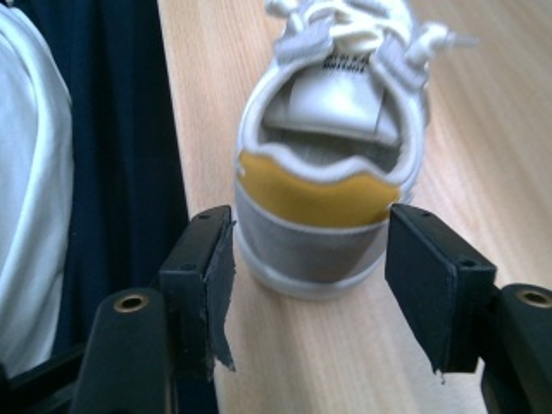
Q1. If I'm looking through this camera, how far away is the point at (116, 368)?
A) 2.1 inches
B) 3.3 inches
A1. A

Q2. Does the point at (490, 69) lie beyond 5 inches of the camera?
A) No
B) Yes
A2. B

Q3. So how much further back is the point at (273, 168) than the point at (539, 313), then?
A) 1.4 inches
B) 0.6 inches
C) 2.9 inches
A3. A

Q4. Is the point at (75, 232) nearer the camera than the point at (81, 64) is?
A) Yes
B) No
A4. A

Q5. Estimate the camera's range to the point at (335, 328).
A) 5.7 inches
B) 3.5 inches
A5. A

